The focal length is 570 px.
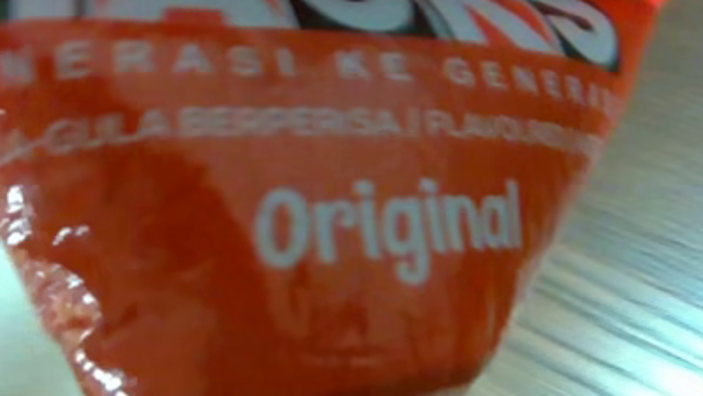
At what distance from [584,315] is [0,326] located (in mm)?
242

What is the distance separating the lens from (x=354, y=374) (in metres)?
0.062

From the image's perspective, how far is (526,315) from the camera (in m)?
0.166

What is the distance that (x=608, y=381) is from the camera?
0.545ft

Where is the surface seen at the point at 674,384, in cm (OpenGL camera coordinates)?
(8.4, -4.9, -16.0)

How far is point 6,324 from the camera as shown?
25.0cm

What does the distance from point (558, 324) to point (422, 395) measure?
0.112m

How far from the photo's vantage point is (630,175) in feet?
0.468

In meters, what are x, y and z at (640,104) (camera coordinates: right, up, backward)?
(0.066, 0.022, -0.135)

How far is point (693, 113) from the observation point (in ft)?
0.436

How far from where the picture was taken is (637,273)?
15.1cm

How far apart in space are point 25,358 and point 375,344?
0.251 m

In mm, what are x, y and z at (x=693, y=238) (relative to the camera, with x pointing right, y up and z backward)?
(81, -9, -144)

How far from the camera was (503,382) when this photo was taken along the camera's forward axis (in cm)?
17.7

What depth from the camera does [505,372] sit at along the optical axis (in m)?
0.176
